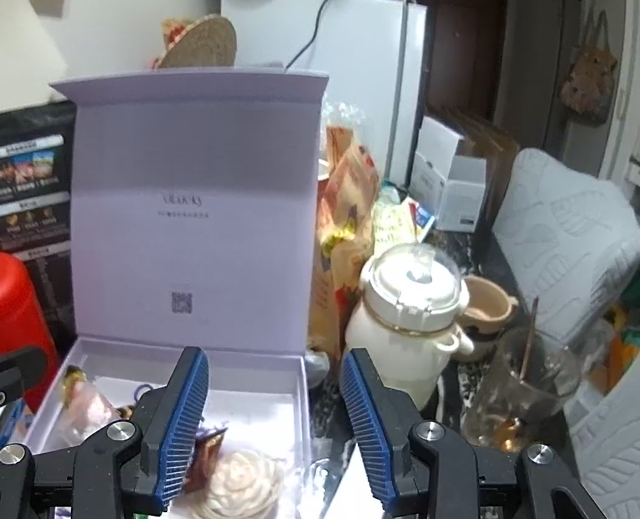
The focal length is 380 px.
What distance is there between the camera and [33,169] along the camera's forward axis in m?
0.273

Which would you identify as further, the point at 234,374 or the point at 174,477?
the point at 234,374

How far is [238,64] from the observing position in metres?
0.858

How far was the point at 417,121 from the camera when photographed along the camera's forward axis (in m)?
0.885

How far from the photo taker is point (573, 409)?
1.254 feet

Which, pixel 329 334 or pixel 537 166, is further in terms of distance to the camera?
pixel 537 166

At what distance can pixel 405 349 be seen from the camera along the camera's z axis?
11.48 inches

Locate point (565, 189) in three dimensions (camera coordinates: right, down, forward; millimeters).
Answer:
(466, -128, 605)

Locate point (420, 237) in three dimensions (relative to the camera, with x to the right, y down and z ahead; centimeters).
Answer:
(17.5, -3.7, 64.5)

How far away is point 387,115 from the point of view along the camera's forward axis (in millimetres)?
884

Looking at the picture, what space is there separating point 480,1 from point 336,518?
13.099 ft

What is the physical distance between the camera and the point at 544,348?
1.026ft

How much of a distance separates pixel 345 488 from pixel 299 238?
21.1 centimetres

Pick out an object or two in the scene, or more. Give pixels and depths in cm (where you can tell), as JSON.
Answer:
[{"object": "glass", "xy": [517, 390]}, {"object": "cream jug", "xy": [407, 321], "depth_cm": 28.5}, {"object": "open lilac gift box", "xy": [301, 428], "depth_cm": 29.2}]

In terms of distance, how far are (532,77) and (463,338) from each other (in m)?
3.258

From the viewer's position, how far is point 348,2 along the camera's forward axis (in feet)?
2.493

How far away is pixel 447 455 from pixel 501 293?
40.5 centimetres

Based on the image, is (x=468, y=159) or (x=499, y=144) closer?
(x=468, y=159)
